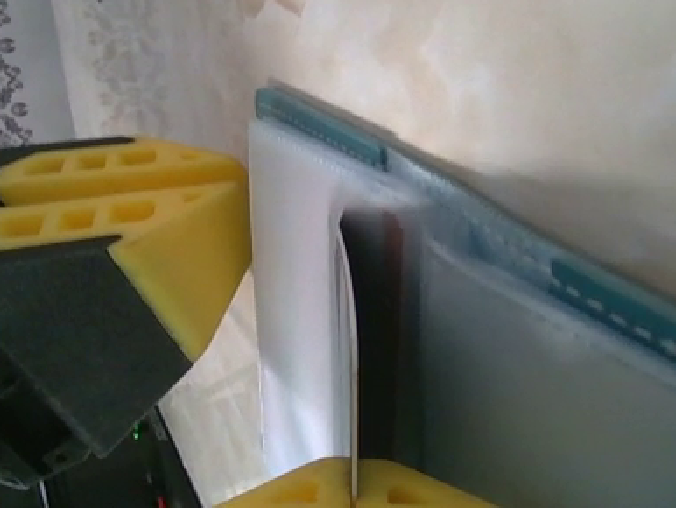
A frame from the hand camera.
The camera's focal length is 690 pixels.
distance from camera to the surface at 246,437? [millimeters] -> 255 mm
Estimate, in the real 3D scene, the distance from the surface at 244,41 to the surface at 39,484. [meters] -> 0.364 m
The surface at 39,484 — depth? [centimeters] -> 43.0 cm
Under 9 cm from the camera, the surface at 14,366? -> no
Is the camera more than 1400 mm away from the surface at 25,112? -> no
